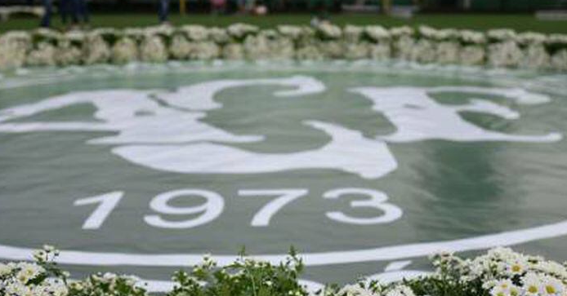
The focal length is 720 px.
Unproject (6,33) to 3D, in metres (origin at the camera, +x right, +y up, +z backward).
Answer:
(-6.23, 2.59, -16.33)

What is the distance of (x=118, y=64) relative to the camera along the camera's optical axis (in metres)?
17.3

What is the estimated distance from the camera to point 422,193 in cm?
686

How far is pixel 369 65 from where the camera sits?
17174 millimetres

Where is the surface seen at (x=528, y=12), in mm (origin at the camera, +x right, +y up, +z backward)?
(11893, 6583, -35488)

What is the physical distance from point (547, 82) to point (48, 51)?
1093 cm

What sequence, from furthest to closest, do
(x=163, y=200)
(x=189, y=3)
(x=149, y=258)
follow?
(x=189, y=3) > (x=163, y=200) > (x=149, y=258)

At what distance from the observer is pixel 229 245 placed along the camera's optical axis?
5544 mm

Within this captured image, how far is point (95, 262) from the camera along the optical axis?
5210 mm

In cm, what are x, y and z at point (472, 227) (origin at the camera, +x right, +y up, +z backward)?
(155, -65, -595)

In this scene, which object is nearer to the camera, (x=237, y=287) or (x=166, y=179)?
(x=237, y=287)

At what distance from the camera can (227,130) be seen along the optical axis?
32.2 ft

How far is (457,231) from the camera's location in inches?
230

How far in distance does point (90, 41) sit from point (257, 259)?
13143mm

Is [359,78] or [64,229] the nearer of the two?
[64,229]

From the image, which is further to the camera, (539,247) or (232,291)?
(539,247)

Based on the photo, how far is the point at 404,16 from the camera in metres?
32.0

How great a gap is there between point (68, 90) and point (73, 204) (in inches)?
293

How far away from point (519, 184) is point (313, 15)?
25.3 m

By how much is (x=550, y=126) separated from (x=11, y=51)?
11.8m

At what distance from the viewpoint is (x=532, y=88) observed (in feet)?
45.1

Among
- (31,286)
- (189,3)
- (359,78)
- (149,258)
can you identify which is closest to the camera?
(31,286)

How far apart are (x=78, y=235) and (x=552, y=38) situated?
1347cm
